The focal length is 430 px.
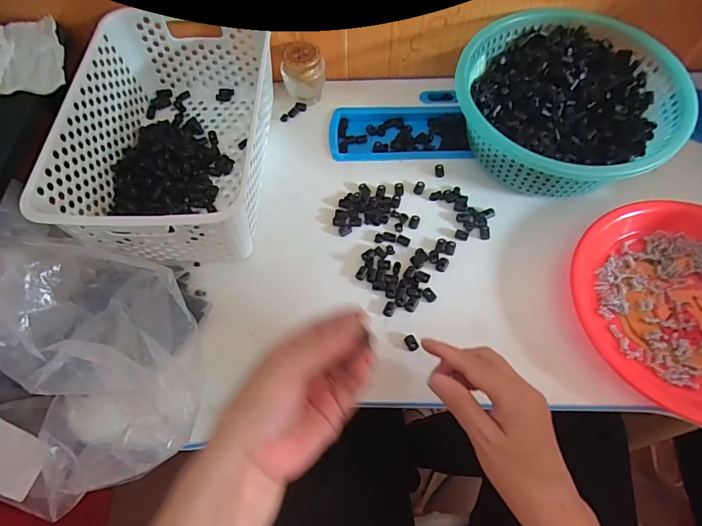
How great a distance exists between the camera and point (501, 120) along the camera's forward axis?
53.2 centimetres

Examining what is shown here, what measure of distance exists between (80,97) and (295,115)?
261mm

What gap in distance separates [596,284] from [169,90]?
2.028ft

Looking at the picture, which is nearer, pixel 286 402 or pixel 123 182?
pixel 286 402

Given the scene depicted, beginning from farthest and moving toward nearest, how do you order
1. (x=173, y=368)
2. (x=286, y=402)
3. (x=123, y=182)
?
(x=123, y=182)
(x=173, y=368)
(x=286, y=402)

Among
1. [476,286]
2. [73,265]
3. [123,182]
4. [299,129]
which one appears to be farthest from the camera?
[299,129]

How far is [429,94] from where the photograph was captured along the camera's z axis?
609 mm

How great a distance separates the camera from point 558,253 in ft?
1.497

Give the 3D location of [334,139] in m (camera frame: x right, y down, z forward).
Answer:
(-0.023, -0.166, 0.575)

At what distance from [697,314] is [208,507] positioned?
47.8 cm

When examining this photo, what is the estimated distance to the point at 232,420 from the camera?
0.868 feet

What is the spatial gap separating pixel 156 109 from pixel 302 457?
1.797 feet

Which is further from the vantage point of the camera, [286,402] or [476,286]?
[476,286]

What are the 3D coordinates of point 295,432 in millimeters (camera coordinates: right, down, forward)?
(-36, 109, 274)

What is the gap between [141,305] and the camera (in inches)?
13.96

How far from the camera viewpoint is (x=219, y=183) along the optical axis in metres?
0.539

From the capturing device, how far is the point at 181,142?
0.557m

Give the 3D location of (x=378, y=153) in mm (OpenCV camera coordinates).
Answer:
(35, -145, 566)

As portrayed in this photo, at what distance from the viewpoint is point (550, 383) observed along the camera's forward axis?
0.421 m

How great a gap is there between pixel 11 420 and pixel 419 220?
1.478 ft

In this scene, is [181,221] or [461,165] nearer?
[181,221]

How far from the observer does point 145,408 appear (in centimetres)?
33.3

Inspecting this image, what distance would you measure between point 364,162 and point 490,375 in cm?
33.0
